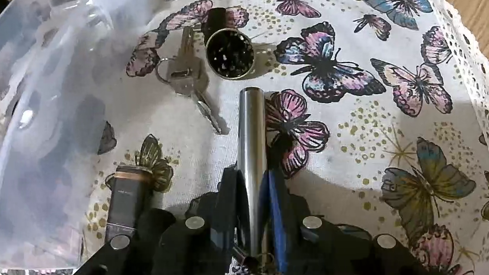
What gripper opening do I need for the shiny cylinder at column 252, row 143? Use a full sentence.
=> From the image, the width of the shiny cylinder at column 252, row 143 is estimated at 1.4 cm.
